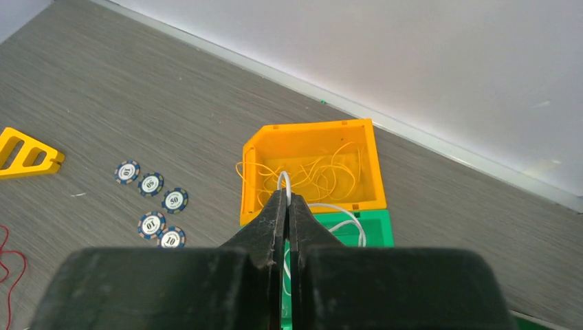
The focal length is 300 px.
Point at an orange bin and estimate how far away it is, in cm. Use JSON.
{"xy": [324, 151], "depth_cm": 43.4}
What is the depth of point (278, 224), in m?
0.100
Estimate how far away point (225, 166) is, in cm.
45.9
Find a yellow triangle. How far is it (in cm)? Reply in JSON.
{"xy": [20, 168], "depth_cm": 47.1}
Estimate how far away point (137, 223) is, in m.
0.433
